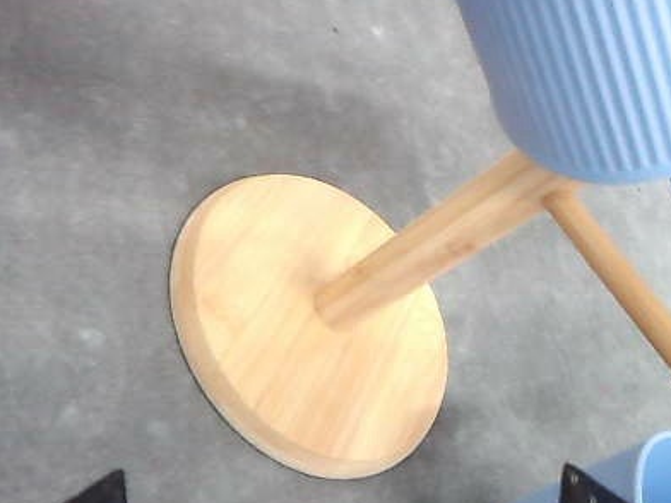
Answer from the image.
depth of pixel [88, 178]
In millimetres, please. 334
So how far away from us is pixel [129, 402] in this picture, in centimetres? 29.6
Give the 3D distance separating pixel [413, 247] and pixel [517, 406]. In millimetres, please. 164
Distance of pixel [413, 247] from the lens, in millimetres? 314
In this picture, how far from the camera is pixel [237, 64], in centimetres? 42.5
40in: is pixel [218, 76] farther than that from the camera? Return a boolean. False
